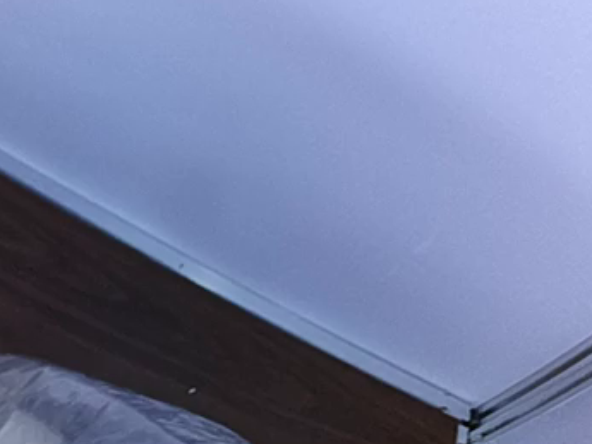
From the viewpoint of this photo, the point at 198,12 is 39.4 cm away.
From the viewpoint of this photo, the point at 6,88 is 48.0 cm away.
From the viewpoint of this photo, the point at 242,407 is 47.5 cm away.
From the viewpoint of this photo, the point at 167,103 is 45.1 cm away.
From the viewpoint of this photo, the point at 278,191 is 48.0 cm away.
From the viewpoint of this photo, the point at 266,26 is 39.0 cm away.
